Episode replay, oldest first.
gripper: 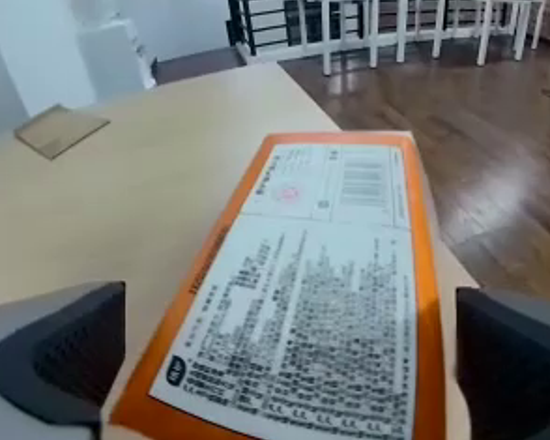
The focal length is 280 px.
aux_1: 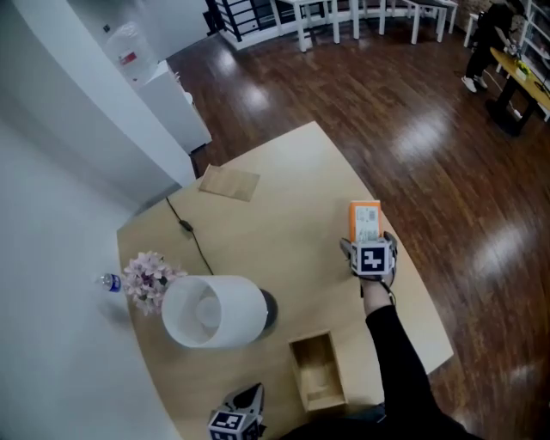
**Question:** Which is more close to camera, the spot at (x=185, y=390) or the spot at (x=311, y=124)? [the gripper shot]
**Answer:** The spot at (x=185, y=390)

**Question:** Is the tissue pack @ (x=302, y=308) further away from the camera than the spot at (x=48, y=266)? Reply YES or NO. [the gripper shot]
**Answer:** NO

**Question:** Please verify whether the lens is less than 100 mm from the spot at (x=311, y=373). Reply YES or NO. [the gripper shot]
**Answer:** YES

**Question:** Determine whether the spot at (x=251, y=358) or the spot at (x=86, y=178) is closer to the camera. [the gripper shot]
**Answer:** The spot at (x=251, y=358)

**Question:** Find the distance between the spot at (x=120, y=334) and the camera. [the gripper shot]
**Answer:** 102 mm

